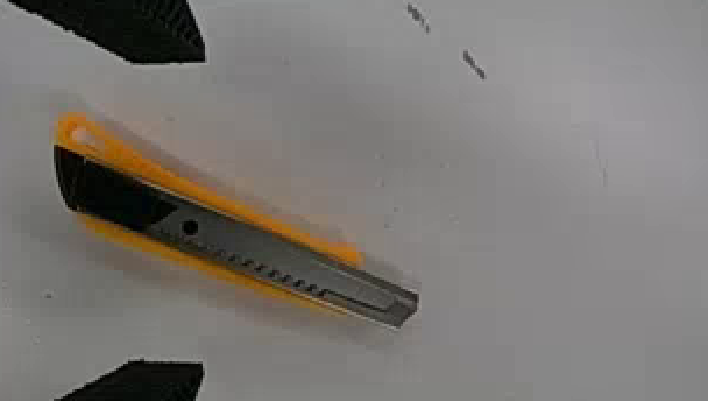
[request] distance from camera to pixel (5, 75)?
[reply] Approx. 19.5 cm.
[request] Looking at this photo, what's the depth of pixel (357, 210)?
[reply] Approx. 22.9 cm.
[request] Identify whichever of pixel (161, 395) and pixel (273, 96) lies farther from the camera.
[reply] Pixel (273, 96).
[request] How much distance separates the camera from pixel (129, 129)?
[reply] Approx. 20.6 cm.
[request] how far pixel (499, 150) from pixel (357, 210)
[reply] Approx. 8.2 cm.
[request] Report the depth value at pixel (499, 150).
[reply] Approx. 25.3 cm.
